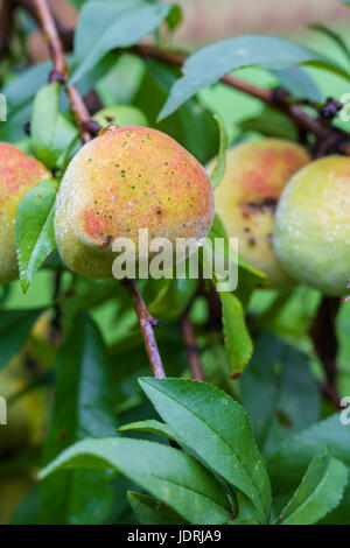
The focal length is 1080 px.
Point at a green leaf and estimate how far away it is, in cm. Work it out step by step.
Location: (78, 424)
Opposite edges: (71, 522), (85, 315)
Size in pixels = √((85 − 71)² + (522 − 315)²) = 207 px
Actual size ≈ 10.3 cm
Depth = focal length × actual size / size in pixels = 1080 × 10.3 / 207 = 53.7 cm
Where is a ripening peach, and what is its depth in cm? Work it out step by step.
Location: (128, 197)
Opposite edges: (56, 232), (198, 163)
Size in pixels = √((198 − 56)² + (232 − 163)²) = 158 px
Actual size ≈ 5.9 cm
Depth = focal length × actual size / size in pixels = 1080 × 5.9 / 158 = 40.3 cm
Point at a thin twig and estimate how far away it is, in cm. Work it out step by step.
Location: (146, 328)
Opposite edges: (131, 280), (162, 378)
Size in pixels = √((162 − 131)² + (378 − 280)²) = 103 px
Actual size ≈ 3.9 cm
Depth = focal length × actual size / size in pixels = 1080 × 3.9 / 103 = 40.9 cm
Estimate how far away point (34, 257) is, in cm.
41.4
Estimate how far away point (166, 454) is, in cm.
37.7
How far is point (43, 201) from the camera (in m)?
0.431
